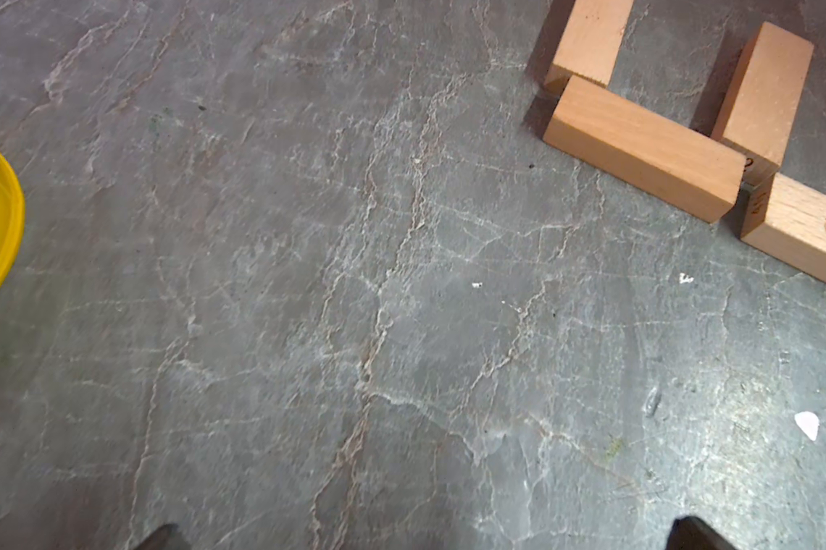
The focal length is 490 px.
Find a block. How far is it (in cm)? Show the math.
Location: (602, 129)
Endpoints: (557, 106), (738, 194)
Size in pixels = sqrt((738 - 557)^2 + (194 - 106)^2) = 201 px
True size: about 7.6 cm
Depth = focal length * true size / size in pixels = 490 * 7.6 / 201 = 18.5 cm
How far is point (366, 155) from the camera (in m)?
0.196
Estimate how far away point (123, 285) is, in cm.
16.7
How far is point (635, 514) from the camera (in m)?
0.153
